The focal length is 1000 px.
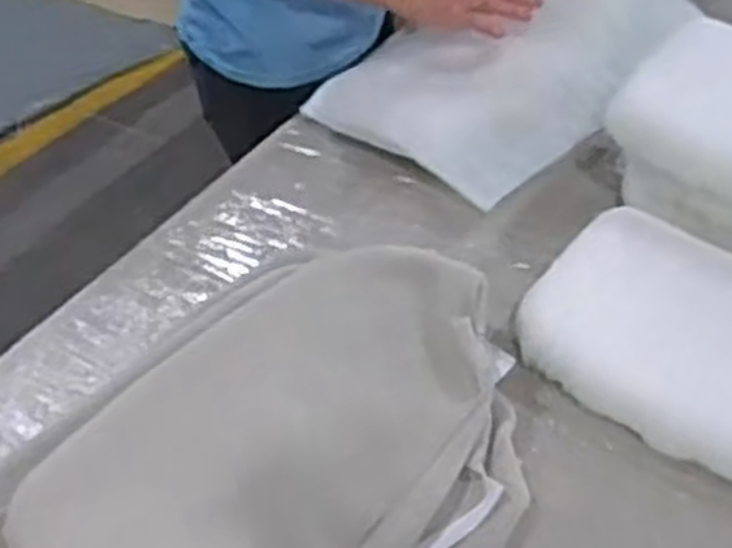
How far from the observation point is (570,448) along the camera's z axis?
88.1cm

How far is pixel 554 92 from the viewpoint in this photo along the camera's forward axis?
1.193 metres

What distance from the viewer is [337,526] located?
86.1 centimetres

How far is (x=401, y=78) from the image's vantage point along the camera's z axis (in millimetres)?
1304

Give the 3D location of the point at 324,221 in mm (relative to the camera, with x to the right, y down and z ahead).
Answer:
(-44, -61, 1154)

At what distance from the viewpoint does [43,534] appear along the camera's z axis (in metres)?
0.820

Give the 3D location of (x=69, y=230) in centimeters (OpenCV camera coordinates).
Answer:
(-69.7, -10.7, 250.7)

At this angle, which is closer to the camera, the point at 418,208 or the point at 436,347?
the point at 436,347

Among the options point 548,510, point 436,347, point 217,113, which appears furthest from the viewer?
point 217,113

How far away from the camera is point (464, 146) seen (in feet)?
3.818

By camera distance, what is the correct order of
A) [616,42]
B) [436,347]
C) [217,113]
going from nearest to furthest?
[436,347]
[616,42]
[217,113]

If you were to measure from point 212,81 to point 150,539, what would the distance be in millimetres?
729

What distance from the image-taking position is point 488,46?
124.6 centimetres

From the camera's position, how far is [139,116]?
274.1 centimetres

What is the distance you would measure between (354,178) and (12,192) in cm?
167.3

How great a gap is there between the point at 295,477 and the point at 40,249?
5.790 ft

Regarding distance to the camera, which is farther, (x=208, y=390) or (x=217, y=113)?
(x=217, y=113)

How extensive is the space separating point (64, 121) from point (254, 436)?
210.4cm

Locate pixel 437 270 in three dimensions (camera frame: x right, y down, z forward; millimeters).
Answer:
(71, -4, 967)

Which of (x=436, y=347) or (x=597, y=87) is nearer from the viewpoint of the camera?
(x=436, y=347)

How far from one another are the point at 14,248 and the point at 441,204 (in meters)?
1.681

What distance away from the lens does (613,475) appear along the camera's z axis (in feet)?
2.791

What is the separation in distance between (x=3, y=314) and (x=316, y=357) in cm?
150.4
